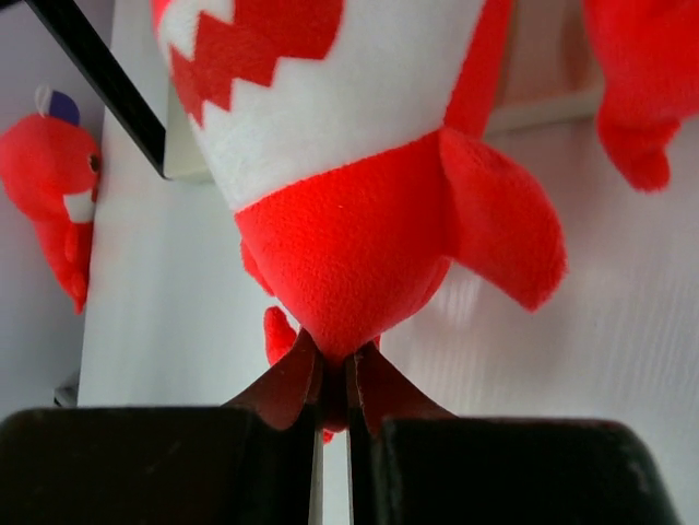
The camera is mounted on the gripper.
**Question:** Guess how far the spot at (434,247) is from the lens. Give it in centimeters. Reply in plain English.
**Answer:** The distance between the lens and the spot at (434,247) is 10.3 centimeters.

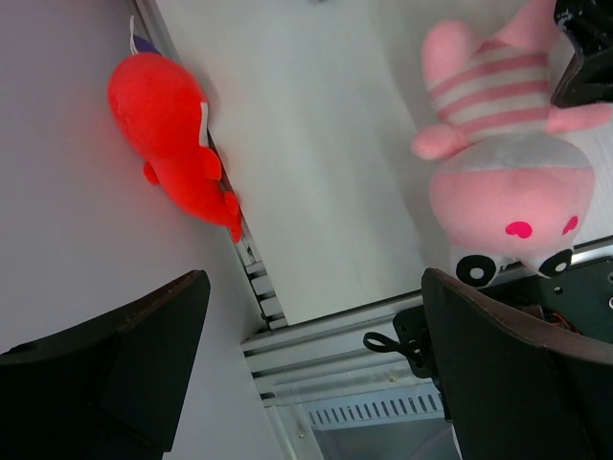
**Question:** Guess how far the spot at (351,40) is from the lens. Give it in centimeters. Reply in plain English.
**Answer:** The distance between the lens and the spot at (351,40) is 35.5 centimeters.

